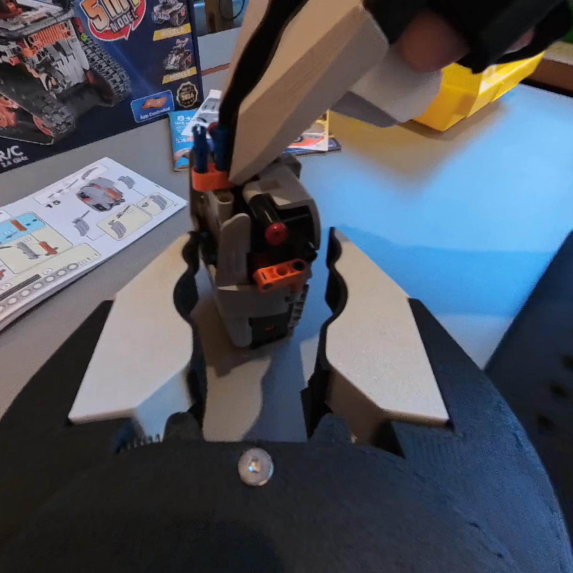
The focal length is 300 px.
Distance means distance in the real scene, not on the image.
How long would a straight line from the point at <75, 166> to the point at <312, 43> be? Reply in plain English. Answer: Straight-line distance, the point at <75, 166> to the point at <312, 43>: 31.9 cm.
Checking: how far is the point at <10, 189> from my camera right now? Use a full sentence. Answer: Looking through the camera, the point at <10, 189> is about 25.9 cm away.
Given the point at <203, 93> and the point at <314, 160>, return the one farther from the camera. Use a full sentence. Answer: Between the point at <203, 93> and the point at <314, 160>, the one lying at greater depth is the point at <203, 93>.
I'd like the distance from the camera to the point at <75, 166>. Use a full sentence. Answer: From the lens, the point at <75, 166> is about 28.4 cm away.
